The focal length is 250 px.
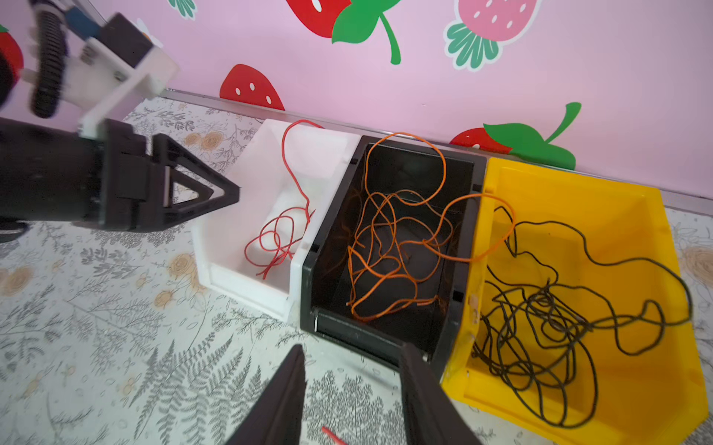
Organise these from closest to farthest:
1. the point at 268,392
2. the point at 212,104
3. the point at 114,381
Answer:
1. the point at 268,392
2. the point at 114,381
3. the point at 212,104

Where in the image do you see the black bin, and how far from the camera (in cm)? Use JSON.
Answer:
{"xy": [347, 331], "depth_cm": 20.8}

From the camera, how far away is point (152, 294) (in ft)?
0.976

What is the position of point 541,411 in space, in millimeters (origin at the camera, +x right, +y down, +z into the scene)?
(125, 120, 165)

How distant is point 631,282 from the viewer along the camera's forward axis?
0.183m

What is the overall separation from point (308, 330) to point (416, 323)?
0.100m

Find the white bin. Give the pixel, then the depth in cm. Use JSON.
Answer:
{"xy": [247, 284], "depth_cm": 23.8}

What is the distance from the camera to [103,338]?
0.280 meters

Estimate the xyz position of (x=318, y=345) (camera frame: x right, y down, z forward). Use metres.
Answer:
(-0.033, 0.118, 0.244)

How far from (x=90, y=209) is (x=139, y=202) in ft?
0.101

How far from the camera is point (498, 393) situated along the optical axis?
17.2 centimetres

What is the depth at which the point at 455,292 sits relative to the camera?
0.579 ft

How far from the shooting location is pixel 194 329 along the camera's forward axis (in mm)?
270

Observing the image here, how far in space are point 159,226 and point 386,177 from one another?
202mm

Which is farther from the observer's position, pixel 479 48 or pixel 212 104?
pixel 212 104

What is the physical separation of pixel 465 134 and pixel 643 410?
28.4cm

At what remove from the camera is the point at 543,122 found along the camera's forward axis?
0.285 m

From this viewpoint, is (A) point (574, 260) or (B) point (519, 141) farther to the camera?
(B) point (519, 141)

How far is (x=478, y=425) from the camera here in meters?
0.199

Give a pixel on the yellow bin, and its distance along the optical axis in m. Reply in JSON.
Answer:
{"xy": [636, 215], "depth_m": 0.192}
